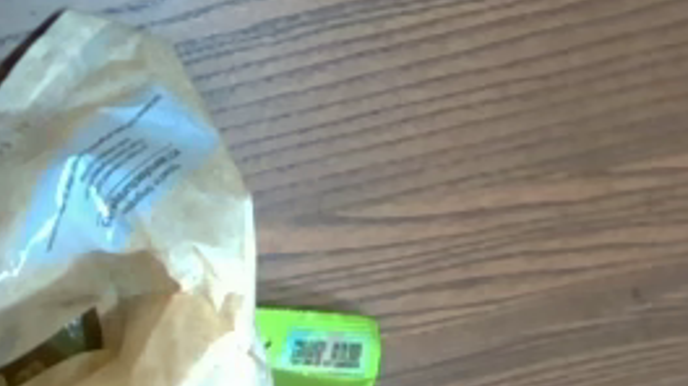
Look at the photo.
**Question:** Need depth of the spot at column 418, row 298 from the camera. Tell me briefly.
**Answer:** It's 37.0 centimeters away.

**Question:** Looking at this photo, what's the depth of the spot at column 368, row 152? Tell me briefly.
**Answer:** The depth is 34.9 centimeters.

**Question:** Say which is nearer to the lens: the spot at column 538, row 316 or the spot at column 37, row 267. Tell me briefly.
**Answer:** The spot at column 37, row 267 is closest.

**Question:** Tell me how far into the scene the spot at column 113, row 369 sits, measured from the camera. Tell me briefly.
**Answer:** Close to 23.9 centimeters.

